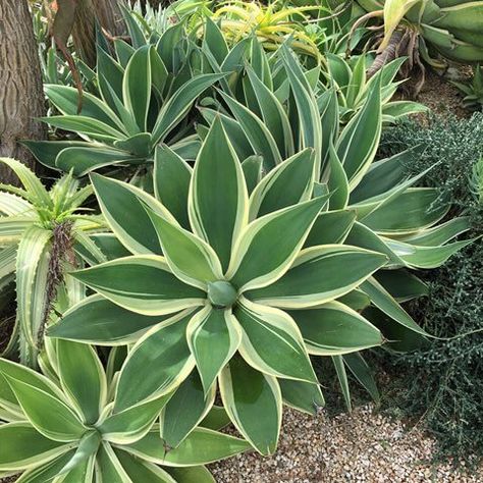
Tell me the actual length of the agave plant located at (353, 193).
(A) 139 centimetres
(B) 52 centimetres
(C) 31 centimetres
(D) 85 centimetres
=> D
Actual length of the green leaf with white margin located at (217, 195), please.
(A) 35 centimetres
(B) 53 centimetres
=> A
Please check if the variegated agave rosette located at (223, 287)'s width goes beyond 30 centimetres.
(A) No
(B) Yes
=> B
